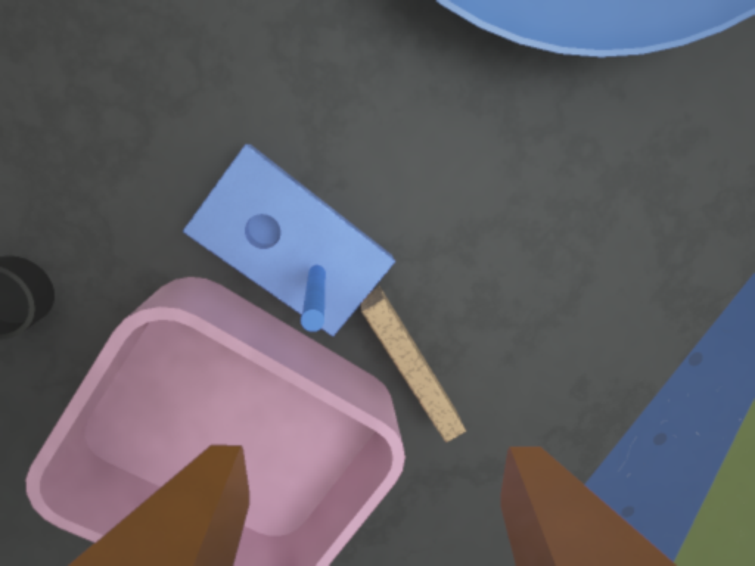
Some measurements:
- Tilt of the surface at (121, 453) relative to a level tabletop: 0°
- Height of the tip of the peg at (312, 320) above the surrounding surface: 0.06 metres
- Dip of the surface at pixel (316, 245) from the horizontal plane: 0°
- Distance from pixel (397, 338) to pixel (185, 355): 0.10 metres
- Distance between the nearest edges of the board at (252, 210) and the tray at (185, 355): 0.01 metres
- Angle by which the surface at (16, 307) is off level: 0°
